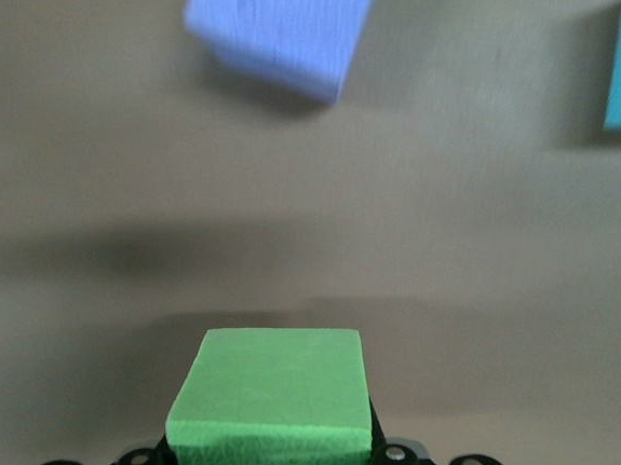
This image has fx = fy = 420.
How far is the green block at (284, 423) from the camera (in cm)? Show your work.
Real size ≈ 5.5 cm
Endpoints: (166, 423), (370, 423)
Apparent size = 370 - 166 = 204 px
Distance = focal length × real size / apparent size = 420 × 5.5 / 204 = 11.3 cm
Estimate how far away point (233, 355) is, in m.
0.147
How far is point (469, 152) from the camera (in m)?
0.212
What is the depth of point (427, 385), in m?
0.239
